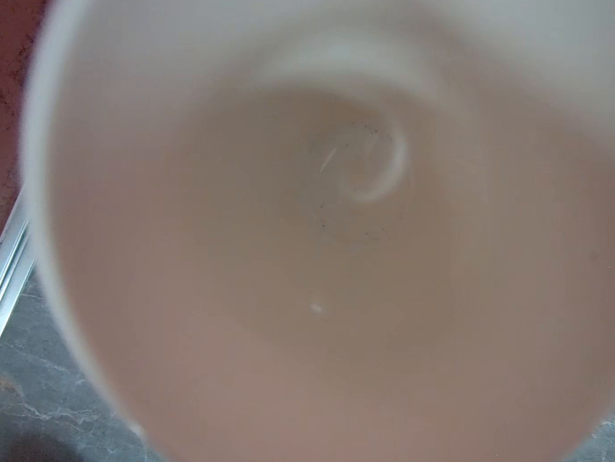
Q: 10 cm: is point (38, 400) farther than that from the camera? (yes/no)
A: Yes.
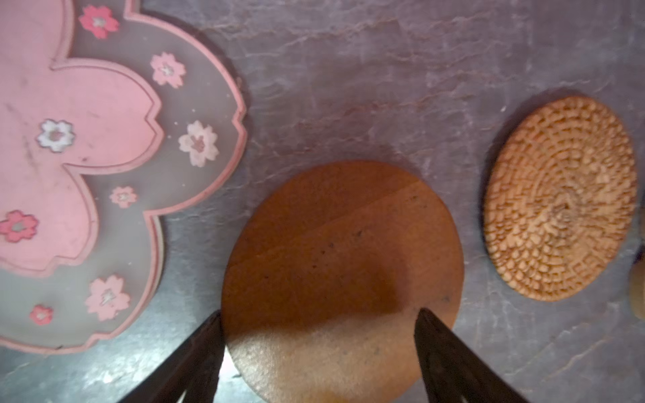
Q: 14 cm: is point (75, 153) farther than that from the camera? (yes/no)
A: No.
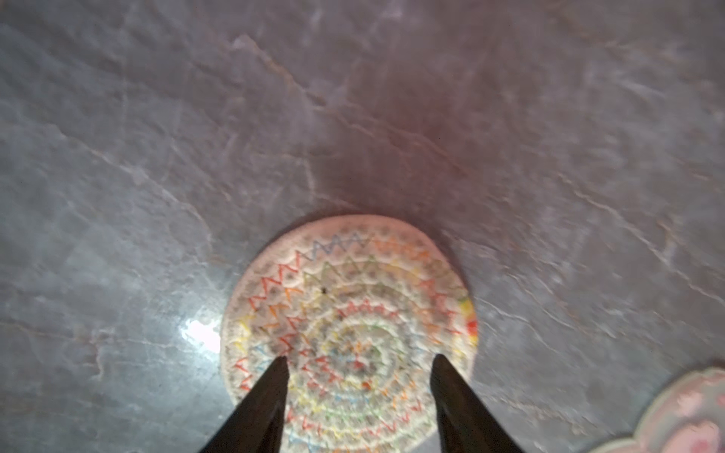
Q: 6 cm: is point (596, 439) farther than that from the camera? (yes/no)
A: Yes.
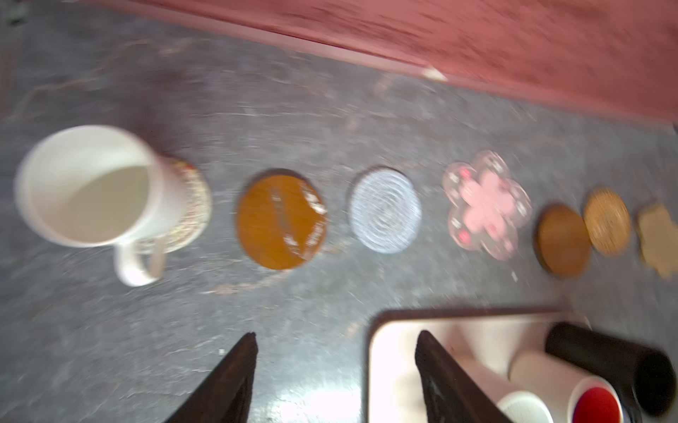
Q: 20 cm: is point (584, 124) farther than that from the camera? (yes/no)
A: Yes.
